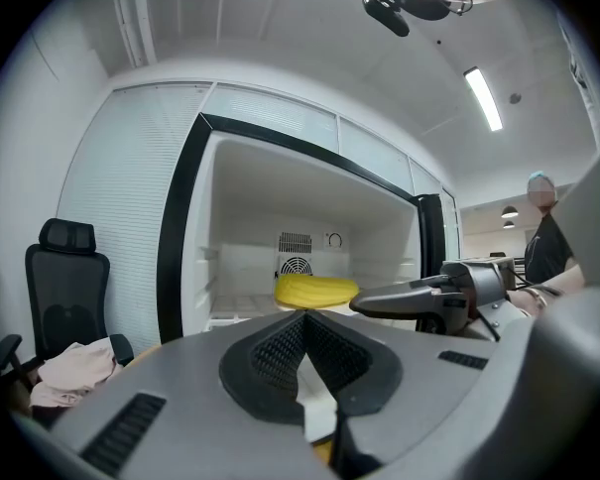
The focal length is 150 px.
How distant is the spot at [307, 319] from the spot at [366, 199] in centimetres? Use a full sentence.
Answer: The actual distance between the spot at [366, 199] and the spot at [307, 319] is close to 22.1 cm.
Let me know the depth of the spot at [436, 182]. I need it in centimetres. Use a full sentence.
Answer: The z-distance from the camera to the spot at [436, 182] is 170.0 cm.
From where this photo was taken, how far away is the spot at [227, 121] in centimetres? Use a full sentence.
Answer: In this image, the depth of the spot at [227, 121] is roughly 11.6 cm.
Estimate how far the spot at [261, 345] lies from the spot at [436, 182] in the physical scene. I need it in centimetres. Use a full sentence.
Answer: The vector from the spot at [436, 182] to the spot at [261, 345] has a length of 281.5 cm.
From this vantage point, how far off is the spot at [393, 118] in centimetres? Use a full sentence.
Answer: From the viewpoint of this photo, the spot at [393, 118] is 142.1 cm away.
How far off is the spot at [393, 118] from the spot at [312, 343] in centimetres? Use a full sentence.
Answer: As the crow flies, the spot at [312, 343] to the spot at [393, 118] is 243.9 cm.
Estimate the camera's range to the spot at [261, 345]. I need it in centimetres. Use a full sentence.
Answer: The depth of the spot at [261, 345] is 6.4 cm.
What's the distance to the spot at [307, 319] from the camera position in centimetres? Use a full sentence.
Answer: In camera coordinates, the spot at [307, 319] has a depth of 9.9 cm.
